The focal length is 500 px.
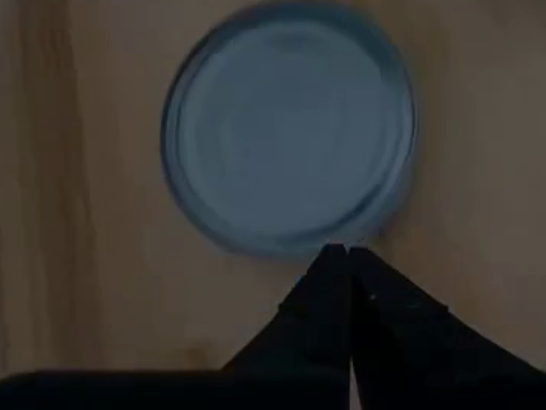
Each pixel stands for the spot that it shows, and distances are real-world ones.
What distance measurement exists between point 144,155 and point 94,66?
0.166 feet

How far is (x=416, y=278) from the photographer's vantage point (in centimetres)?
17.2

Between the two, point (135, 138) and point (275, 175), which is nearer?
point (275, 175)

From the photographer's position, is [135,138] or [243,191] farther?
[135,138]

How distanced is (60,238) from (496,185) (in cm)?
17.7

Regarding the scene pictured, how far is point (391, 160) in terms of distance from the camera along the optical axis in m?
0.15

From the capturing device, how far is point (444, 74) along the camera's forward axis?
17.7 centimetres

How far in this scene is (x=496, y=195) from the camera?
0.17 meters

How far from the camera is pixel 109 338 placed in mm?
207

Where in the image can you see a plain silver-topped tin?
(289, 126)

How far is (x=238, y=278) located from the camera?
19.3 cm

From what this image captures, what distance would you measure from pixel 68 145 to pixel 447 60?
164 mm

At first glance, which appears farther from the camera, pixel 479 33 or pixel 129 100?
pixel 129 100

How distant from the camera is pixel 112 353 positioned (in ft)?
0.67

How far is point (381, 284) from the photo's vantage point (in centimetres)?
8.4

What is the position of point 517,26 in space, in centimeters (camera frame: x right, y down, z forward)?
(8.8, -6.4, 17.0)

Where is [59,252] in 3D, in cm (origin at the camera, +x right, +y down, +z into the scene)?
(-9.1, 2.0, 21.9)

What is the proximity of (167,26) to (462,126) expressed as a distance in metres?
0.13
